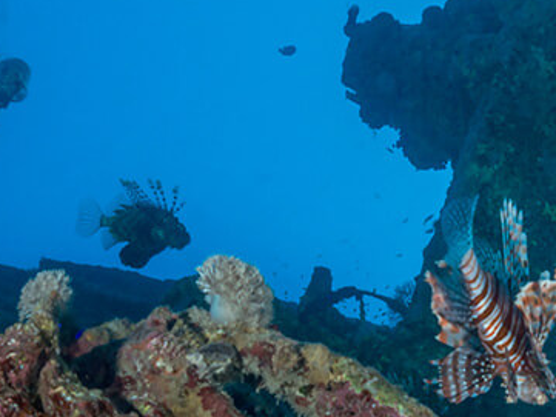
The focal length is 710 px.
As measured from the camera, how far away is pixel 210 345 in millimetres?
4720

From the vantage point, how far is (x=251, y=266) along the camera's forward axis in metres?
5.65

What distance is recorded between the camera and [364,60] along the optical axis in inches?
693

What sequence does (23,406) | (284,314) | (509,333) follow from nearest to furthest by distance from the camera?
(23,406), (509,333), (284,314)

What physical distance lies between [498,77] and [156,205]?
6289 mm

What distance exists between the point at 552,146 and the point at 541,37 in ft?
7.01

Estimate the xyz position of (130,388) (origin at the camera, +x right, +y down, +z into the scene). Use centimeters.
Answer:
(-97, 119, 451)

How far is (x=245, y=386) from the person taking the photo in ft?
19.7

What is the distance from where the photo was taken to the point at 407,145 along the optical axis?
1767 cm

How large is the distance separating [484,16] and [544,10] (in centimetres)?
235

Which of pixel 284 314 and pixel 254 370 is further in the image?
pixel 284 314

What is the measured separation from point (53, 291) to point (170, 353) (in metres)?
1.52

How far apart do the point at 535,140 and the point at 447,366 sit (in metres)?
8.53

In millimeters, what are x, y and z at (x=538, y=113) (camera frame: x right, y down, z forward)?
(4332, -1525, 12172)

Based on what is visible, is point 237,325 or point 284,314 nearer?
point 237,325

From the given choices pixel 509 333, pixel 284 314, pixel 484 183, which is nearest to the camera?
pixel 509 333

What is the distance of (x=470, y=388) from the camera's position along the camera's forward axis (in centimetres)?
453

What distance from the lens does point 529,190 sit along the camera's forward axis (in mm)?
11856

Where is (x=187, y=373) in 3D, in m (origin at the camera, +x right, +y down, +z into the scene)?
(-0.58, 1.05, 4.38)

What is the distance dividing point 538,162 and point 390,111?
5.85 meters

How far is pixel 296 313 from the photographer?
1044 centimetres

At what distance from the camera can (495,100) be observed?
41.2 ft

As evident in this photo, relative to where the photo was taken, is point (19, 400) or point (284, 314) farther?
point (284, 314)
